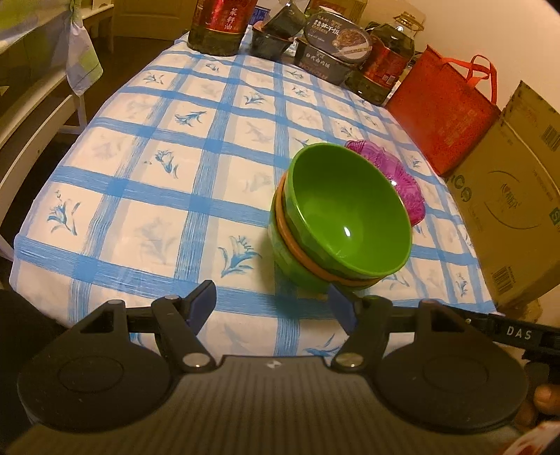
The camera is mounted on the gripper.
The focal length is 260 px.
Prompt: Distance between point [472, 92] and point [372, 35] please
(Unit: inches) A rough figure will do.
Response: 14 inches

Prompt: how far away is point [62, 271] from the camera in this shot
(Unit: inches) A rough figure will do.
Response: 8 inches

Prompt: At which pixel can you see a blue-checked tablecloth, and how far away, in inches?
Response: [168, 174], 13 inches

Prompt: How far is the red bag from me, looking through this camera? (Unit: inches) A rough figure will do.
Response: 23 inches

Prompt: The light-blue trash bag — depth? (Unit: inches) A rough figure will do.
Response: I don't see any light-blue trash bag in this image.

